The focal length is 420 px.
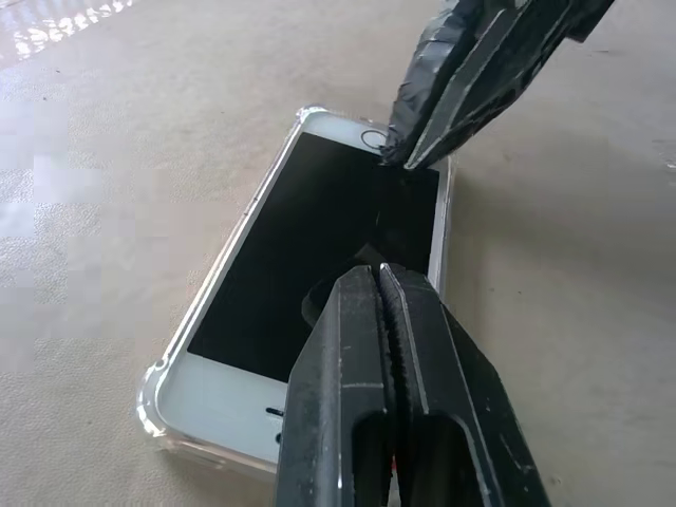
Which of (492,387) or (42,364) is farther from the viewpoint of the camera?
(42,364)

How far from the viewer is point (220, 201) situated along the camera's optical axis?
12.7 cm

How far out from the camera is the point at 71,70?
152 millimetres

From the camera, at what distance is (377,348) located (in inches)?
2.55

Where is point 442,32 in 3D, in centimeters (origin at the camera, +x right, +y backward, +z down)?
(3.0, -12.0, -6.5)

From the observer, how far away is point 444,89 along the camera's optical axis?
12.3 centimetres

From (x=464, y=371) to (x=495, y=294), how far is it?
67 mm

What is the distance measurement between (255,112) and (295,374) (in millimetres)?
114

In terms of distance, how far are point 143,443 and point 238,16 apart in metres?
0.188

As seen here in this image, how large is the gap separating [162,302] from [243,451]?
43 mm

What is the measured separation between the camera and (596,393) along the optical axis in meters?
0.103

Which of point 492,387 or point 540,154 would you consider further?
point 540,154

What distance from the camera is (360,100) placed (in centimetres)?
17.0

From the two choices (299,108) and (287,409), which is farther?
(299,108)

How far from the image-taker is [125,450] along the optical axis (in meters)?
0.080

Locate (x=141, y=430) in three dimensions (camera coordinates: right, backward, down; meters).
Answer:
(-0.040, -0.082, 0.035)

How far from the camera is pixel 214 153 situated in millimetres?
139
